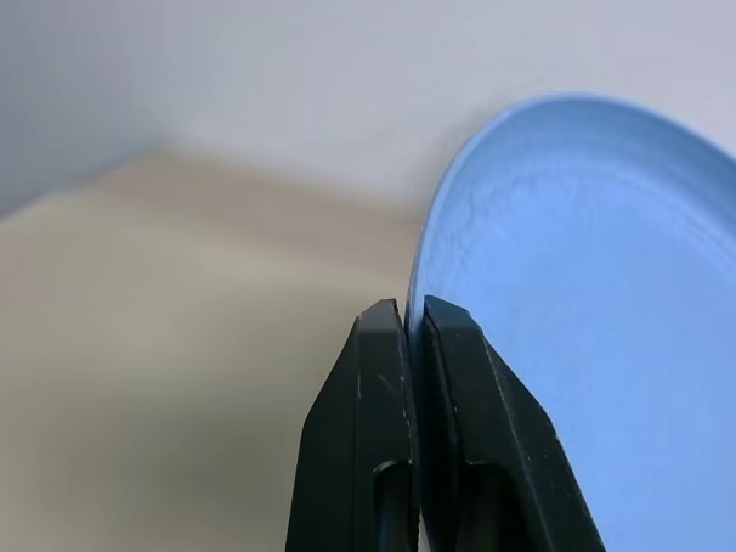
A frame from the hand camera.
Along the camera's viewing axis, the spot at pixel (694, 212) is 18.1 cm out.
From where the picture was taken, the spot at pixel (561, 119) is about 15.9 cm away.
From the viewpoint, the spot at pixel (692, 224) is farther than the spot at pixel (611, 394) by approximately 4.8 cm.
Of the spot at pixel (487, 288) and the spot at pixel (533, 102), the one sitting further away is the spot at pixel (533, 102).
